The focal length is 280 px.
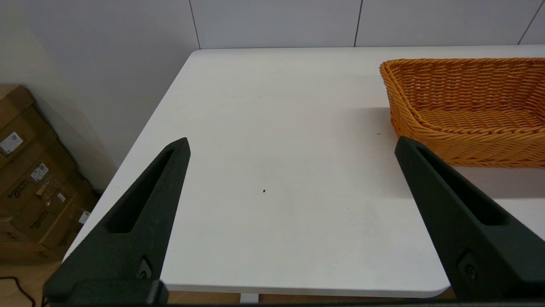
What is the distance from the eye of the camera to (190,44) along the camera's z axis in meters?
0.694

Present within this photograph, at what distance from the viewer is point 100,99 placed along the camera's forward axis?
2.676 ft

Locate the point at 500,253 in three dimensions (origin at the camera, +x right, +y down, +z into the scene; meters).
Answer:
(0.055, 0.023, 0.066)

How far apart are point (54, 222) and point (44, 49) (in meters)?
0.574

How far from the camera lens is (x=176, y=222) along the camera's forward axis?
1.092 ft

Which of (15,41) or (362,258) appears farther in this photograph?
(15,41)

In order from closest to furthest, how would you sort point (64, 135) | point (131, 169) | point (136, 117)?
1. point (131, 169)
2. point (136, 117)
3. point (64, 135)

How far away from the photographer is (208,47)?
69.8cm

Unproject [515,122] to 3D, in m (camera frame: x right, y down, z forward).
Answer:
(0.403, -0.058, 0.459)

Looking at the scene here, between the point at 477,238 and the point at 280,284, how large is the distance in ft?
0.781

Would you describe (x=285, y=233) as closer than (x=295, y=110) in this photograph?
Yes

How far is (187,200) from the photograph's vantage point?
0.358 meters

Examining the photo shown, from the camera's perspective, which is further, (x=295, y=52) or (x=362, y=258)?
(x=295, y=52)

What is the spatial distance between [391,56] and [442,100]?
22.7cm

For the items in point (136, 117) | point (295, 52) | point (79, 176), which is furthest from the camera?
point (79, 176)

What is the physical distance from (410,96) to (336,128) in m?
0.142

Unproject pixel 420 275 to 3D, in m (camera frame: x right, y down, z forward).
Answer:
(0.150, 0.123, 0.284)

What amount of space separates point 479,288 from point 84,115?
103.6 cm

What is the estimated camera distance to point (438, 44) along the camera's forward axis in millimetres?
687

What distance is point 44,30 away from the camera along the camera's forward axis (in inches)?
26.73

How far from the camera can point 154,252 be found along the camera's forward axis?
81 mm

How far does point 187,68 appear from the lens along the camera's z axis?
624 mm

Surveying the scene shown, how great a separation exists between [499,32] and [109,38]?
967 mm
